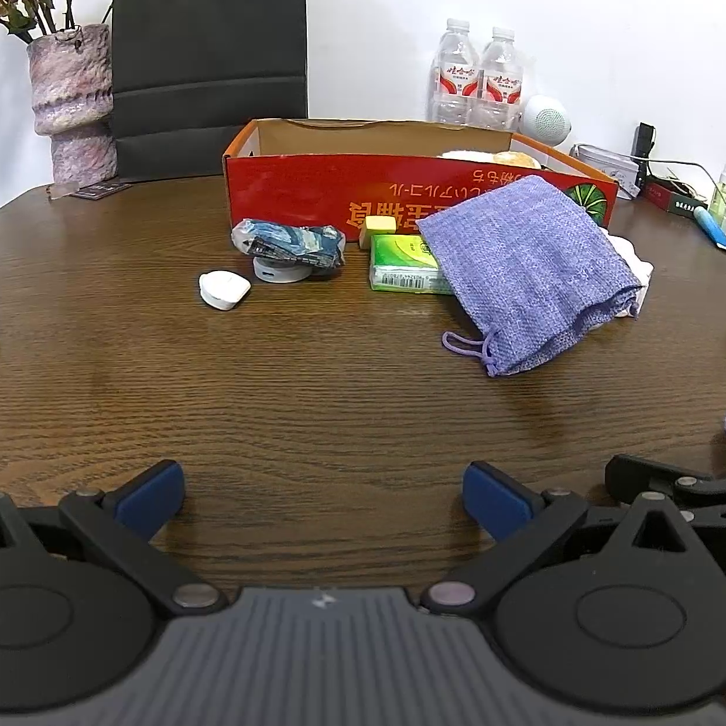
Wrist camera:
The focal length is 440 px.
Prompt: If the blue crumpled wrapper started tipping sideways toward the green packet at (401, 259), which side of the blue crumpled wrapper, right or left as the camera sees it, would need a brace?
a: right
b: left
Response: a

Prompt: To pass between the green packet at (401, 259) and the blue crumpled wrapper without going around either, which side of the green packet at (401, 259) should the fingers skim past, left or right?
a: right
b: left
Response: b

